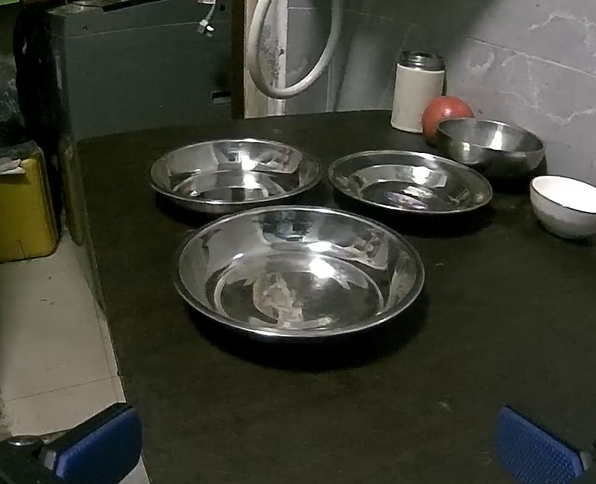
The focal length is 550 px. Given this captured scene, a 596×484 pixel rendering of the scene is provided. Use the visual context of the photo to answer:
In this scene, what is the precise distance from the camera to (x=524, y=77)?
59.8 centimetres

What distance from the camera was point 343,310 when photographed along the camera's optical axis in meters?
0.357

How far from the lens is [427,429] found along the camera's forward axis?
10.92 inches

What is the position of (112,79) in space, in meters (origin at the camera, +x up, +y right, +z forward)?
(0.391, -0.442, 1.223)

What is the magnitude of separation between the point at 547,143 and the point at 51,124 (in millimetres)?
1511

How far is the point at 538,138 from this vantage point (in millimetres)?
586

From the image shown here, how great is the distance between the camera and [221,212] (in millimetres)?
464

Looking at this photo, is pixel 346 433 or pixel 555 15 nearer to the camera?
pixel 346 433

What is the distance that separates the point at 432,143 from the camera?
68.6 cm

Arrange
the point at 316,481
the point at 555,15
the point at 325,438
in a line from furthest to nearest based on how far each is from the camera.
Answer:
the point at 555,15 → the point at 325,438 → the point at 316,481

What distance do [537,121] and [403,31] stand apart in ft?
0.986

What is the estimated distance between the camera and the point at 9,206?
168.5 centimetres

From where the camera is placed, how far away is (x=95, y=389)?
1.312 m

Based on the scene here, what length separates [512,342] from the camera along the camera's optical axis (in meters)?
0.344

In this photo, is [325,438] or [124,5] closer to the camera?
[325,438]

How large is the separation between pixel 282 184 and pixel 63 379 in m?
1.085

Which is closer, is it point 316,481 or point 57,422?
point 316,481

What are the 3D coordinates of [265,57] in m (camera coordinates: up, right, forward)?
(0.351, -0.062, 1.003)

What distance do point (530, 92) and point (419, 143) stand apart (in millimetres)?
163

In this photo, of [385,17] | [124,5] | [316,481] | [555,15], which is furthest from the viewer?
[124,5]

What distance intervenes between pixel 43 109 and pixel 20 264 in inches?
22.13

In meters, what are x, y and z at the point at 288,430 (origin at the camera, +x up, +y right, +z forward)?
(-0.098, -0.005, 0.276)

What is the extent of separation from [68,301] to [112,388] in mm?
436
